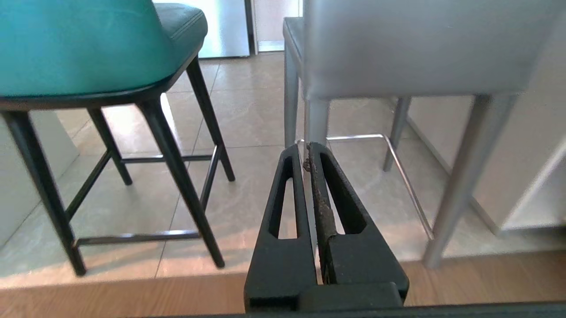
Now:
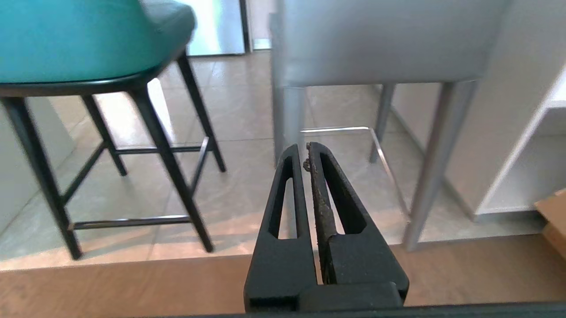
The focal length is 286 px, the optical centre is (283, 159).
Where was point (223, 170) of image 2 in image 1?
[231, 179]
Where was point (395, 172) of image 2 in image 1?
[410, 181]
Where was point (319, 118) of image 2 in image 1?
[328, 124]
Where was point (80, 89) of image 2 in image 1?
[90, 102]
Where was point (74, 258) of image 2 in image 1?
[78, 274]
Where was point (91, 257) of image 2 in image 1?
[96, 274]
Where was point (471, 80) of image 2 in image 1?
[511, 93]
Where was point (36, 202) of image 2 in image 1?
[37, 213]
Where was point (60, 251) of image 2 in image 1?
[63, 267]
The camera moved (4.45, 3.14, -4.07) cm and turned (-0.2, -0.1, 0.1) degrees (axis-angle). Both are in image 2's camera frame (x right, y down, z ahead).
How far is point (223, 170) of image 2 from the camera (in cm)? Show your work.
In image 1: (231, 179)
Lens distortion: small
With the camera's turn undone = (231, 179) rotated by (0.2, 0.1, -0.1) degrees = (232, 178)
Shift in x = 232 - 223 = 9 px, too small to triangulate
Estimated depth: about 115.8 cm
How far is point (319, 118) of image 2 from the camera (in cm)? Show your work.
In image 1: (328, 124)
Lens distortion: small
With the camera's turn undone = (328, 124) rotated by (0.2, 0.1, -0.1) degrees = (328, 123)
Shift in x = 328 - 319 = 9 px, too small to triangulate
Estimated depth: about 148.3 cm
